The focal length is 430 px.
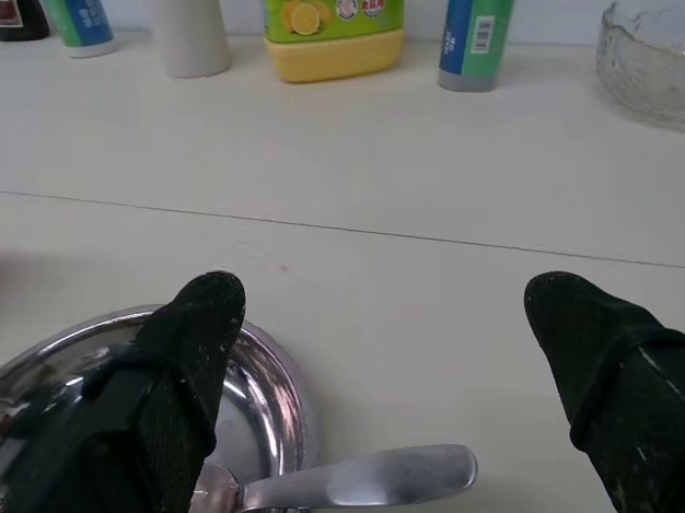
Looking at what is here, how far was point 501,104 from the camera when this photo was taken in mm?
411

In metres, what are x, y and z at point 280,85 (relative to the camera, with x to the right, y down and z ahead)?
(-0.066, -0.181, 0.456)

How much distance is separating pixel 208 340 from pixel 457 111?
1.248 feet

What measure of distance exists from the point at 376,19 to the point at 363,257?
288 mm

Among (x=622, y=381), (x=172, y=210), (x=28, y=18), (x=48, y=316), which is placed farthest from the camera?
(x=28, y=18)

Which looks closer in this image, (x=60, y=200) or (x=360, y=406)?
(x=360, y=406)

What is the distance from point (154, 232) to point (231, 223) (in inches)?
1.95

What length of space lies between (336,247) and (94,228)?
0.532ft

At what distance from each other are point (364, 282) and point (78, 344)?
0.142 meters

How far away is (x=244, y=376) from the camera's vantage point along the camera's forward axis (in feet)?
0.568

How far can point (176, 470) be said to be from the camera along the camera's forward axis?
0.066 metres

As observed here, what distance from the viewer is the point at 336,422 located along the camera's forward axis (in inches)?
6.92

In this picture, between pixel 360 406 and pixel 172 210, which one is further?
pixel 172 210

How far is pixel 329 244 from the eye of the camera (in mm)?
266

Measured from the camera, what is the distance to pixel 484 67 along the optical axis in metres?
0.405

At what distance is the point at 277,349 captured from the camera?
17.4 cm

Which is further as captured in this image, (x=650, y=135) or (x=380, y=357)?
(x=650, y=135)

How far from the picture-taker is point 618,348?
0.223ft

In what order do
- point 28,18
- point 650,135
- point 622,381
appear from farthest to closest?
1. point 28,18
2. point 650,135
3. point 622,381

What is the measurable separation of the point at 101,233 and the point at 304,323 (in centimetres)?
15.9

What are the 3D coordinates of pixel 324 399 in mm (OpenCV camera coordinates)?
(-8, 61, 183)

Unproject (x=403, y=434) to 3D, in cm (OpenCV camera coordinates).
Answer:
(2.4, 7.0, 16.8)

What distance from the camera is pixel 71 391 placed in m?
0.183
